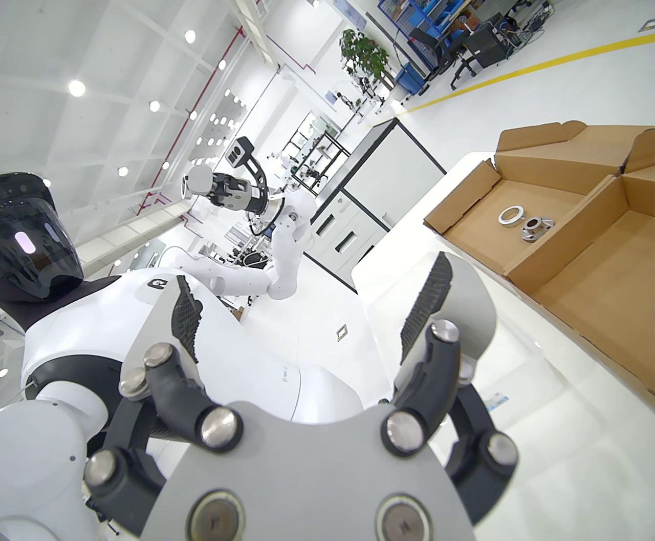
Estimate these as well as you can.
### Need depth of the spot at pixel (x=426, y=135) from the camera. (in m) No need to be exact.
3.2 metres

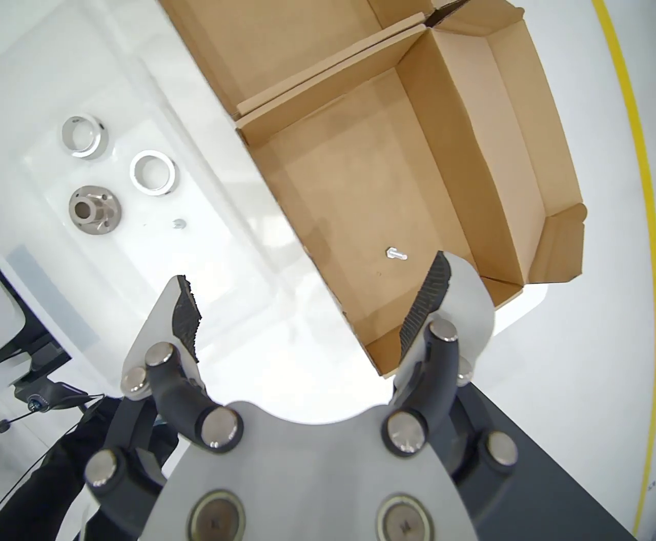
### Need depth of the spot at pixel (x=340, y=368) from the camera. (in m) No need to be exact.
0.4 metres

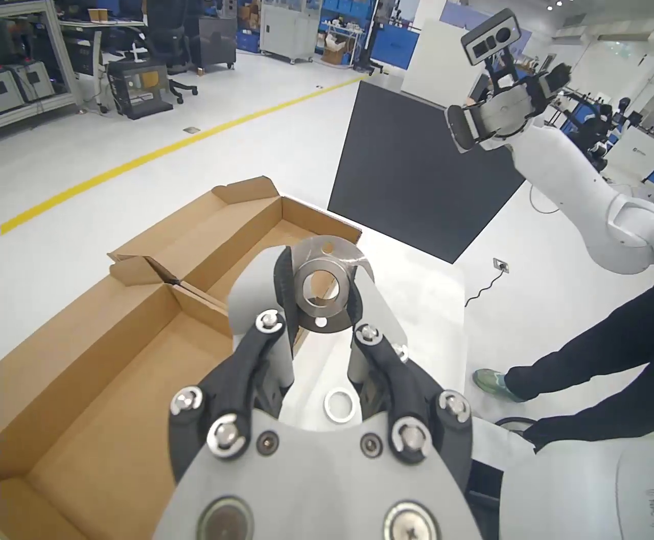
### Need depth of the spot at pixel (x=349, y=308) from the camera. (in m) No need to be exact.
0.1 metres

